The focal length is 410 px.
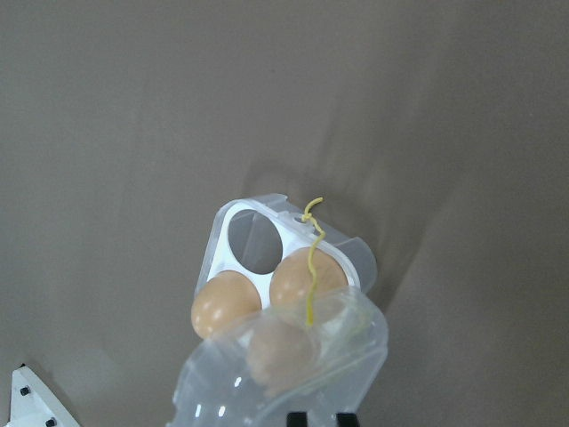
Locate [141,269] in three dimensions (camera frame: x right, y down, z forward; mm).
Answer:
(-128, 52, 367)

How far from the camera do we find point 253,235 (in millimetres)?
286

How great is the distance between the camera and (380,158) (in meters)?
0.228

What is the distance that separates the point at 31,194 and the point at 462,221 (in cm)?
43.8

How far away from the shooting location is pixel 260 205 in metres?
0.241

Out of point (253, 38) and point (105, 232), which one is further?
point (105, 232)

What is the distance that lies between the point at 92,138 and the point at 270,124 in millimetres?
193

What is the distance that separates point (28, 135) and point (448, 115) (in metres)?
0.414

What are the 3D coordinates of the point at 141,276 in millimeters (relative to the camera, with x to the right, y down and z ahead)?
(-129, 57, 369)

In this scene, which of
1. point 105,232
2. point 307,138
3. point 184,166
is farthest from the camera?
point 105,232

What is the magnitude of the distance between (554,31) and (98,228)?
0.376 metres

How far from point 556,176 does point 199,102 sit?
0.220 m

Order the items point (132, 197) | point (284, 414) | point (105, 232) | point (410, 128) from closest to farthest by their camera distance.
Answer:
point (284, 414) < point (410, 128) < point (132, 197) < point (105, 232)

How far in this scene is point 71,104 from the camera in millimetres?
373

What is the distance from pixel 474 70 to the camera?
0.637 feet

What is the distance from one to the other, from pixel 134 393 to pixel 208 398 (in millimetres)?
302

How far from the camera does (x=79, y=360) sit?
0.465 m

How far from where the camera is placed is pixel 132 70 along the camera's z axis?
321mm

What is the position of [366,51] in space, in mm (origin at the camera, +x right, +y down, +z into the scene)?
(43, -86, 220)

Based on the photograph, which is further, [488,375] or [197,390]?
[488,375]

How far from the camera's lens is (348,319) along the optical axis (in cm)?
18.4

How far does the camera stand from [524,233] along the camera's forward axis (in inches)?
7.75

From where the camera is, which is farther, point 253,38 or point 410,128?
point 253,38
